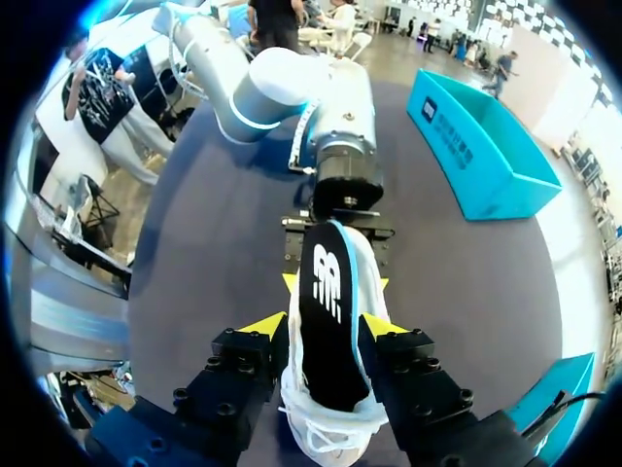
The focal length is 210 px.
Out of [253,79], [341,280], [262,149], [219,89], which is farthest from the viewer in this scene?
[262,149]

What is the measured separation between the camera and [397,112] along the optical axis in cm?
45.5

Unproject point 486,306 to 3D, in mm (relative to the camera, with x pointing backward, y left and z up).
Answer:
(-250, -271, -114)

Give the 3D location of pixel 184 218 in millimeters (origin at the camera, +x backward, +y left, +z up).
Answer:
(-305, 253, 38)

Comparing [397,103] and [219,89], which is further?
[397,103]

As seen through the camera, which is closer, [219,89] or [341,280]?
[341,280]

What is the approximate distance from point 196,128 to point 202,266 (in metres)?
0.41

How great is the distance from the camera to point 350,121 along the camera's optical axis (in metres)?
0.23

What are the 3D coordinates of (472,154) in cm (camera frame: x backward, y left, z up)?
(-26.6, -25.8, 14.8)

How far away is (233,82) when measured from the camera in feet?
0.73

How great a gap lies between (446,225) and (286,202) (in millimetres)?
276

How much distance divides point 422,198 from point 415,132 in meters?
0.21

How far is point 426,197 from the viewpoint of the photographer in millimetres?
334

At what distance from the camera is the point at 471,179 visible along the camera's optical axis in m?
0.28

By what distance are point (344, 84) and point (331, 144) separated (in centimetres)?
10.9

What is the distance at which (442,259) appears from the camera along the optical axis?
0.29 m

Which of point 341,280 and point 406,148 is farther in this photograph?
point 406,148

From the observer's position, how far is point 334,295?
0.15m

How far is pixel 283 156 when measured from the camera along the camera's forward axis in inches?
14.35

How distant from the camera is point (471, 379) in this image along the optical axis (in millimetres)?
201

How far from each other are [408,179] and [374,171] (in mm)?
210

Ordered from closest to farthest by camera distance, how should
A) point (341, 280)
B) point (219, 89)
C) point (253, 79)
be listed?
point (341, 280) → point (253, 79) → point (219, 89)

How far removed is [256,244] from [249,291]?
6.9 cm
